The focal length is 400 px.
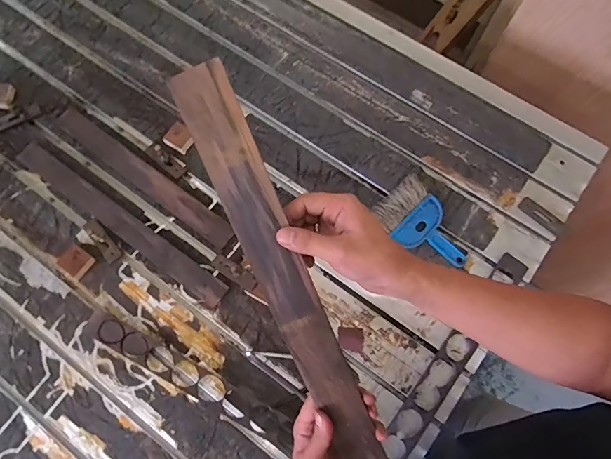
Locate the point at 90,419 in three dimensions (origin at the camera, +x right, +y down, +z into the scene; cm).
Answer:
(-36.8, 32.4, 65.6)

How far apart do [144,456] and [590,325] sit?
66.0 centimetres

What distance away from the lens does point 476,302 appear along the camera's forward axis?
386 millimetres

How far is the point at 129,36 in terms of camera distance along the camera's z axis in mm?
931

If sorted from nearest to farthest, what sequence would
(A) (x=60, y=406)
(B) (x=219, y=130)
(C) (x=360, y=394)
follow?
(B) (x=219, y=130) < (C) (x=360, y=394) < (A) (x=60, y=406)

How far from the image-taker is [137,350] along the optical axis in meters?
0.694

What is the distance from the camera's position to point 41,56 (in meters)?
0.907

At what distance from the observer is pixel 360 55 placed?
0.914m

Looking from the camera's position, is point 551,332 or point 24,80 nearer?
point 551,332

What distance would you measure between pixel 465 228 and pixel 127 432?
2.345ft

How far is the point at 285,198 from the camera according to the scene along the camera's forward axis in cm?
81.7

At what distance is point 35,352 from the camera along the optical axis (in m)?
0.694

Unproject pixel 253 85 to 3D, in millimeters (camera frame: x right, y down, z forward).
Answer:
(-114, -309, 893)

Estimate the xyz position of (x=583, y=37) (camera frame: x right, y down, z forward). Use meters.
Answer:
(0.617, -0.424, 0.957)

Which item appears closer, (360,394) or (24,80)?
(360,394)

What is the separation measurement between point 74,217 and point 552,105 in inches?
46.73

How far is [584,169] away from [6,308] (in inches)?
45.09

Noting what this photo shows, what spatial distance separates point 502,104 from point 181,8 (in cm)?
74.3

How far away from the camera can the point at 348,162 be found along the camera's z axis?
0.829 meters

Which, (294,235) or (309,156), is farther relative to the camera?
(309,156)

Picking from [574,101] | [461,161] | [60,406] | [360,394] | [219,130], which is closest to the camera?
[219,130]

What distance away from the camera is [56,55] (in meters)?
0.911

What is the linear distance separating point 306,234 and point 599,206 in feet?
3.843
